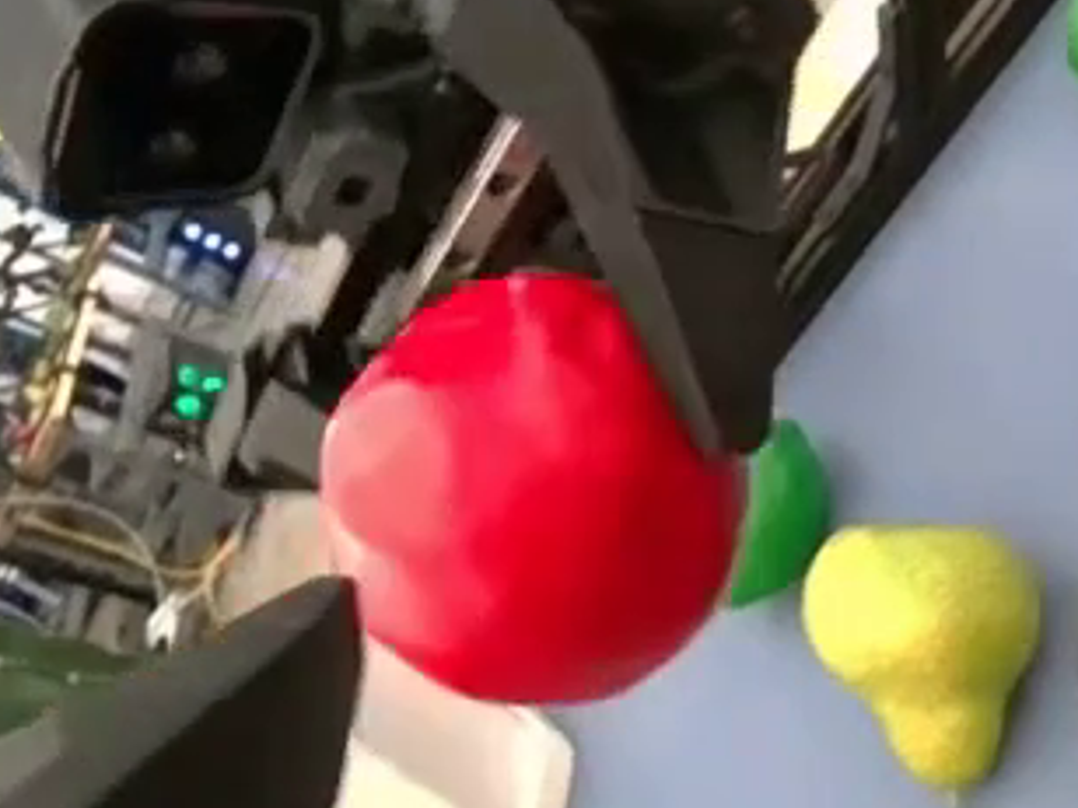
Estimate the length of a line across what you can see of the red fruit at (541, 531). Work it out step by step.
Real span ≈ 6.2 cm
Opposite edges: (393, 342), (649, 670)
Span in pixels = √((649 − 393)² + (670 − 342)²) = 416 px
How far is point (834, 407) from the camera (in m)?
0.55
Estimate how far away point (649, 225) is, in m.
0.16
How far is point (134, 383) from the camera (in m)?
4.89
